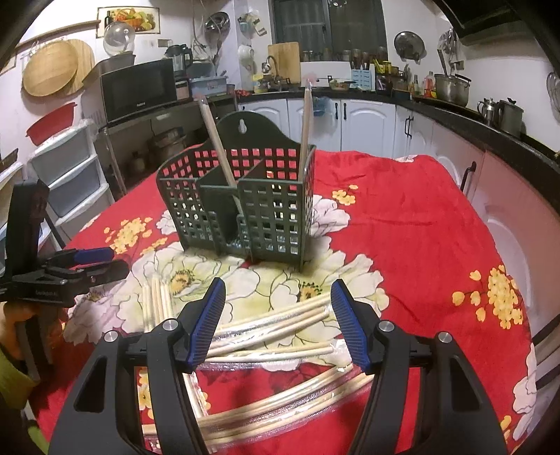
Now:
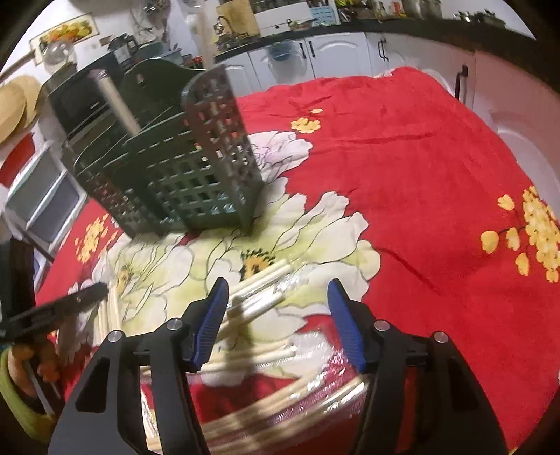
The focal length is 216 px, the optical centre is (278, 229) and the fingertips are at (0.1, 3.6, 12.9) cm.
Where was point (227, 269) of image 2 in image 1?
[287, 292]
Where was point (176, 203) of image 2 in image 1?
[252, 236]
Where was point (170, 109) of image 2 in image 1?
[262, 161]
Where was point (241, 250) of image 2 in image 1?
[298, 281]
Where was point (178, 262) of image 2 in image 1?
[244, 280]
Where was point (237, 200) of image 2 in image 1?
[302, 246]
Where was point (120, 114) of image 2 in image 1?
[217, 146]
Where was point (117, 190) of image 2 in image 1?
[200, 208]
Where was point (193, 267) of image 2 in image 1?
[259, 286]
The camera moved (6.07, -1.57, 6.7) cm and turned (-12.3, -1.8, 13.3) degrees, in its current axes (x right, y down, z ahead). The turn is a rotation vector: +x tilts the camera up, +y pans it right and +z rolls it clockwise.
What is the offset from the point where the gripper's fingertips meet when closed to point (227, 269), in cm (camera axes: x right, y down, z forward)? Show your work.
Same point in image 1: (287, 292)
Lens distortion: small
Without the rotation = (287, 292) rotated by (12.3, 1.8, -13.3) degrees = (302, 240)
Shift in x = 302 - 227 = 75 px
Pixels from centre = 302 - 278 = 24 px
Depth = (focal length * move right - pixels from centre * move ahead) / shift = (216 * 6.07 - 24 * 6.7) / 75 = (1311.12 - 160.8) / 75 = 1150.32 / 75 = 15.3 cm
Right of the camera = (x - centre x) * depth / focal length = (227 - 278) * 15.3 / 216 = -3.6 cm
Down from the camera = (y - centre y) * depth / focal length = (269 - 229) * 15.3 / 216 = 2.8 cm
From the fingertips = (right, down, depth) - fingertips = (-3.6, 2.8, 15.3) - (0.1, 3.6, 12.9) = (-3.7, -0.8, 2.4) cm
Would the fingertips close on that exact spot? no
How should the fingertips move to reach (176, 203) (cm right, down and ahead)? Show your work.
Same point in image 1: (252, 236)
Lens distortion: too large to triangulate
Depth: about 16.4 cm
Right of the camera: about -8.4 cm
Down from the camera: about -2.2 cm
From the fingertips = (right, down, depth) - fingertips = (-8.4, -2.2, 16.4) - (0.1, 3.6, 12.9) = (-8.5, -5.8, 3.5) cm
Would the fingertips close on that exact spot? no
